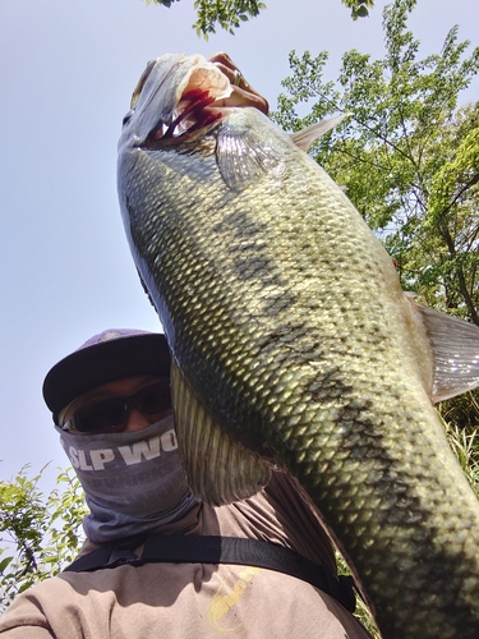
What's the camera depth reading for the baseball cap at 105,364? 868 millimetres.
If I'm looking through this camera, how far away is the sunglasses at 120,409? 854 millimetres.
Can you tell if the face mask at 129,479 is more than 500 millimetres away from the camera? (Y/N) Y.
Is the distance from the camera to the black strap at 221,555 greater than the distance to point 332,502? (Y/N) Y.
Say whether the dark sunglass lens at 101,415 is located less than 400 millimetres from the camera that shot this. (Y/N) N.
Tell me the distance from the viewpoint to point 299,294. 610 millimetres.
